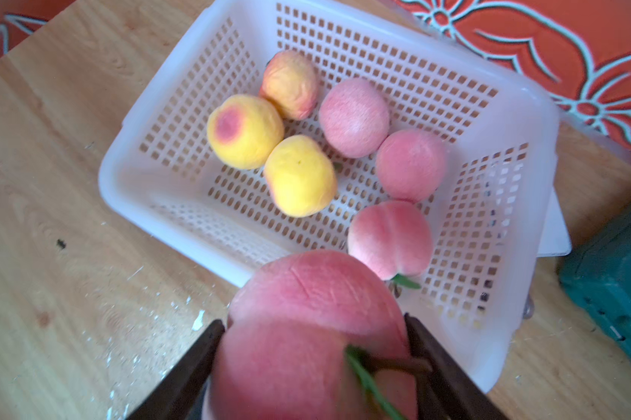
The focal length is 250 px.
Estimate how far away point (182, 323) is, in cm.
28.2
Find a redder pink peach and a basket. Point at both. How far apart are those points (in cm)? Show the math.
Redder pink peach: pixel (389, 233), depth ≈ 22.9 cm
Basket: pixel (256, 14), depth ≈ 29.5 cm
Gap across the image ≈ 26.4 cm
Depth gap = 29.5 - 22.9 = 6.6 cm
Straight-line distance = sqrt(gap across the image^2 + depth gap^2) = sqrt(26.4^2 + 6.6^2) = 27.2 cm
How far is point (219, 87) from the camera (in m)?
0.30
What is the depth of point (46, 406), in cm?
26.3
